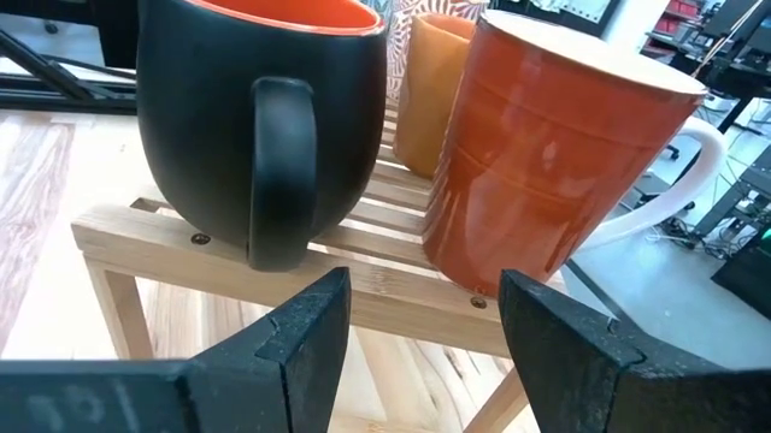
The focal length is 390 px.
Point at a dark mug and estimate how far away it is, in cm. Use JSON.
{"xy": [260, 120], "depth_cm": 11.7}
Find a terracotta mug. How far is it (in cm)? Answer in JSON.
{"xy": [554, 156], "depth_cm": 15.3}
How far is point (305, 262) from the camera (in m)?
0.198
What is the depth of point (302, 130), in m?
0.121
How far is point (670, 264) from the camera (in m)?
2.190
